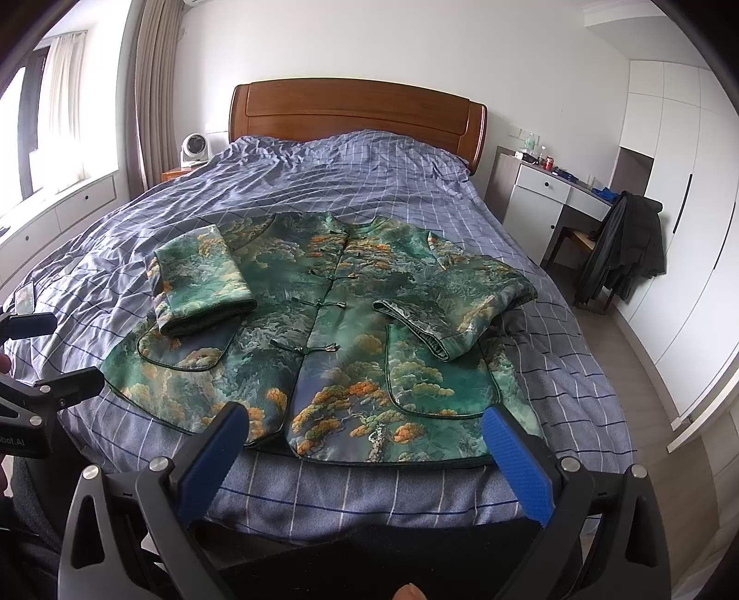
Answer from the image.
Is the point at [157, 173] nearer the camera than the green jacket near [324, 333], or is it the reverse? green jacket near [324, 333]
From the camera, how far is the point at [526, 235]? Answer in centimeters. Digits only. 160.2
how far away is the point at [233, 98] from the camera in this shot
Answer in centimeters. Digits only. 146.0
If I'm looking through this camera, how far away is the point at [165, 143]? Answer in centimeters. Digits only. 168.1
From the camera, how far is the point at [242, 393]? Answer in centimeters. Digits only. 28.2
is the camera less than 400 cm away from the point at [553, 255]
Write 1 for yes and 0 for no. 1
